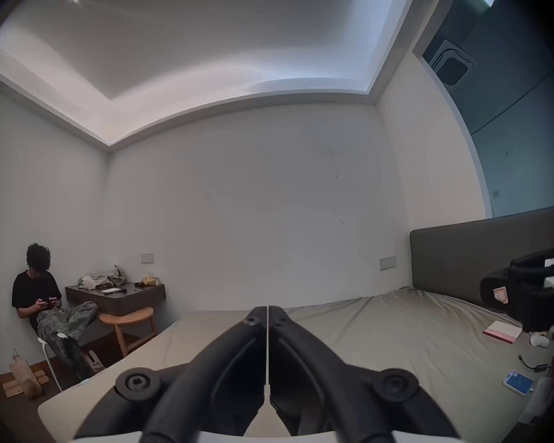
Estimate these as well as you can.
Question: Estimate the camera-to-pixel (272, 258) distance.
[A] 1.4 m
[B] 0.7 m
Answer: A

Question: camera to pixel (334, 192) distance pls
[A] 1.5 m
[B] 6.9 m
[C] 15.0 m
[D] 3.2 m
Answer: A

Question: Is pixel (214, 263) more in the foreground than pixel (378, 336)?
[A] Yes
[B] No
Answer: B

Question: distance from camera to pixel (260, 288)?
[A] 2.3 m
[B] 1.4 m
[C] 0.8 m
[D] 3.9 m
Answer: B

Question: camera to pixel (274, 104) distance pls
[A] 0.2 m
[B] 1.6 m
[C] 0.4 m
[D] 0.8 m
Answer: B

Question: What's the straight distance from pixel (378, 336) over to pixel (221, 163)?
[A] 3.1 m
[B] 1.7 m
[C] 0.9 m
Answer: B

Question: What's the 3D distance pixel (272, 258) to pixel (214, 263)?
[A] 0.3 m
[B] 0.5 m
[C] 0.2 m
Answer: B

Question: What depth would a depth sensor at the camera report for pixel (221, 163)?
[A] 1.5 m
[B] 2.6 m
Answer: A

